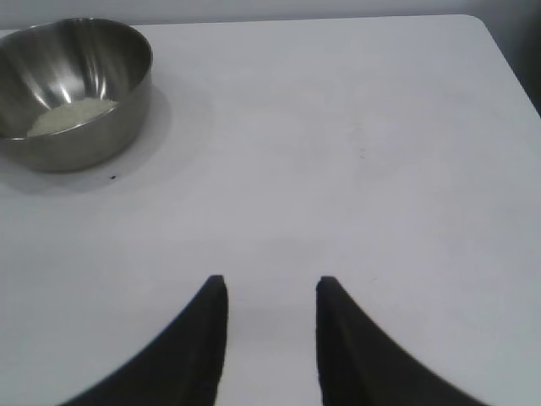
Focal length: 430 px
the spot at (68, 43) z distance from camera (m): 0.516
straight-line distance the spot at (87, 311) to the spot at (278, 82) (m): 0.349
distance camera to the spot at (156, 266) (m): 0.386
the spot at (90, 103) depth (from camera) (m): 0.530
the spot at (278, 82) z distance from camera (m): 0.557
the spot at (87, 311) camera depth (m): 0.361
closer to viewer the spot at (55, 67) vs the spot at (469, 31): spot at (55, 67)
